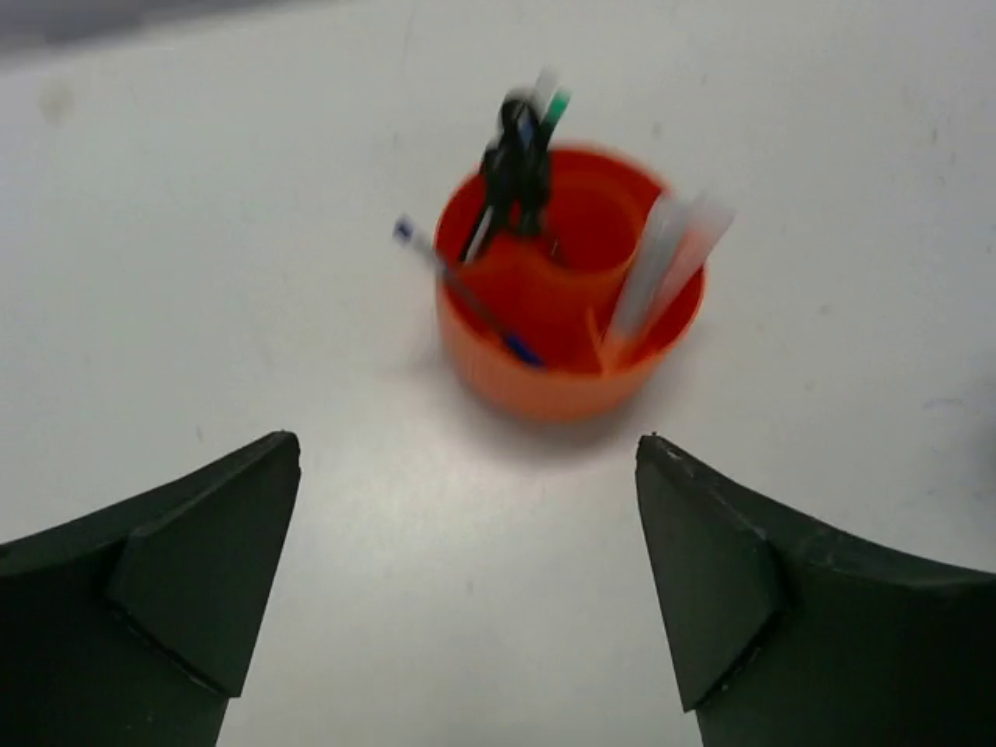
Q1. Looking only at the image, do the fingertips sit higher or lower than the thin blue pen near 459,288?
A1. The fingertips are lower in the image.

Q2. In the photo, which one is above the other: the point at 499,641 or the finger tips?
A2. In the photo, the finger tips are above the point at 499,641.

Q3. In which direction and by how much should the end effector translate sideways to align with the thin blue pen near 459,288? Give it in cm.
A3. The lateral offset of the thin blue pen near 459,288 from the gripper fingertips is 1.0 cm left.

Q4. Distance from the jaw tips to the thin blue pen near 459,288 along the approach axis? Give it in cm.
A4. To be level with the thin blue pen near 459,288, the gripper must still advance 16.5 cm.

